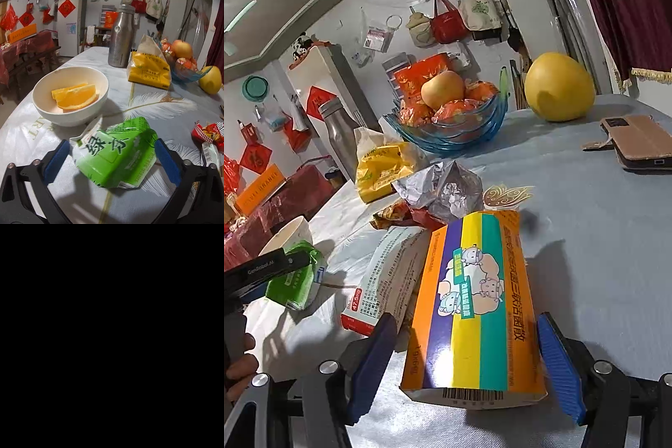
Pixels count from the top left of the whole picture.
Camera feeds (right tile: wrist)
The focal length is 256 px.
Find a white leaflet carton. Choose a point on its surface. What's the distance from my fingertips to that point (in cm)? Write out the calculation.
Where the fingertips would meet: pixel (470, 322), depth ≈ 12.9 cm
White leaflet carton: pixel (387, 276), depth ≈ 18.3 cm
Ahead = object depth - fingertip depth = 18.3 - 12.9 = 5.4 cm
Right of the fingertips ≈ -6.0 cm
Down from the fingertips ≈ -1.8 cm
Distance = sqrt(ahead^2 + right^2 + down^2) = sqrt(5.4^2 + (-6.0)^2 + (-1.8)^2) = 8.3 cm
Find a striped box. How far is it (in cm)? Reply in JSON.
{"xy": [475, 306], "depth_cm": 10.9}
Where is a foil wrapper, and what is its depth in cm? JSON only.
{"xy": [441, 189], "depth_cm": 20.3}
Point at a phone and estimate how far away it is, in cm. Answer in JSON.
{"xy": [644, 143], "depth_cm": 21.5}
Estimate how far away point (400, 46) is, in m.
1.717
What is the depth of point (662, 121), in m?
0.280
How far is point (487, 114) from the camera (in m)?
0.379
